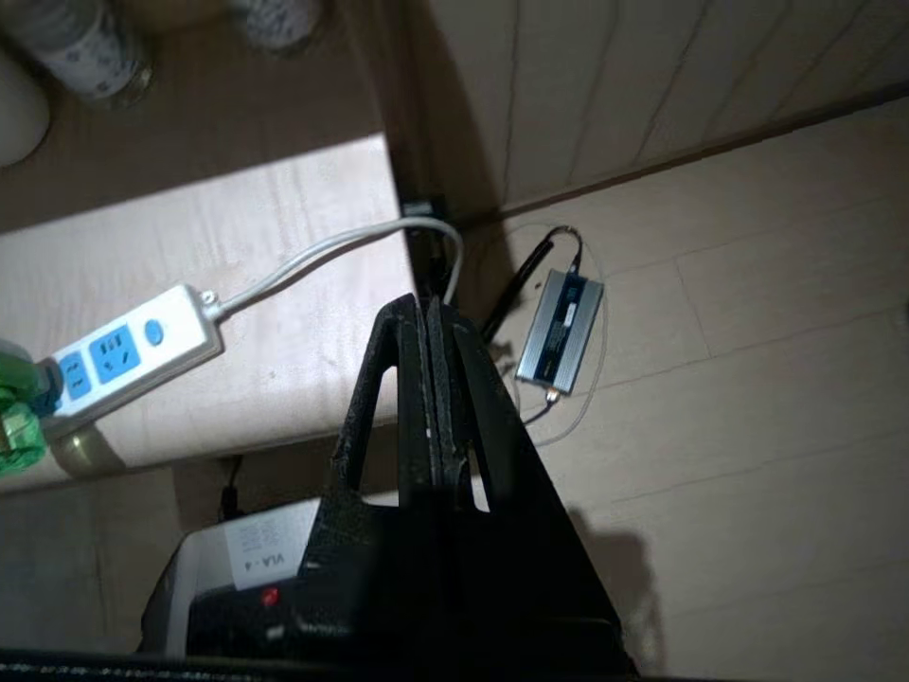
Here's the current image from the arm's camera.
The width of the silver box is 10 cm.
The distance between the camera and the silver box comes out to 110 cm.
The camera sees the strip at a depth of 45 cm.
